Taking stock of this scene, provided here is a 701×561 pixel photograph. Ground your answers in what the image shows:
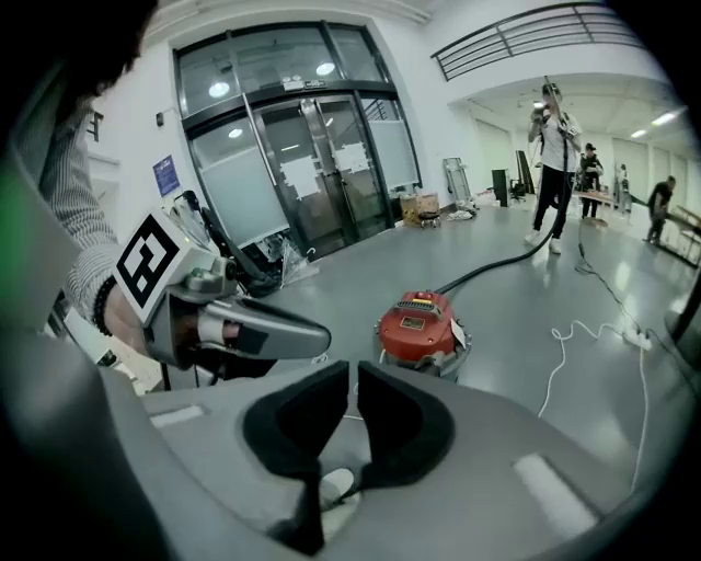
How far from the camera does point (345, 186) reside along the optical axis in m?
2.357

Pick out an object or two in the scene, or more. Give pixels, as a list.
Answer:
- standing person [553,121]

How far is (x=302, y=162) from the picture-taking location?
1997 millimetres

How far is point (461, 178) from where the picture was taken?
276.2cm

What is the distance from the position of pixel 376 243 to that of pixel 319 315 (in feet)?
4.941

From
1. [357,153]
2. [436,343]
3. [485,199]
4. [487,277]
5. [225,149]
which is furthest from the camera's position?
[485,199]

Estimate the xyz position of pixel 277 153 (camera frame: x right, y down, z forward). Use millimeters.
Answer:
(-1004, -1695, 1818)

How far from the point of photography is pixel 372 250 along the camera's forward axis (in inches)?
88.22

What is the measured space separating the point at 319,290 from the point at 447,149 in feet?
11.993

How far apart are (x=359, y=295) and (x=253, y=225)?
180.6 cm

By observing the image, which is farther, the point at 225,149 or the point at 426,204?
the point at 426,204

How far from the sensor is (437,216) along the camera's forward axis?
225.8 cm

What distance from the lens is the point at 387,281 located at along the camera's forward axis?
4.805ft

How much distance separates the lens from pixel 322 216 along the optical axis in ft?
7.829

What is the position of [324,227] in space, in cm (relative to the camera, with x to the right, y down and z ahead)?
(-41.4, -79.2, 245.9)

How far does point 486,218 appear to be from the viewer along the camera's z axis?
2.197m

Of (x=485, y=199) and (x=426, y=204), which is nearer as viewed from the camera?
(x=426, y=204)

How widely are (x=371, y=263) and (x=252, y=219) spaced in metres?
1.729
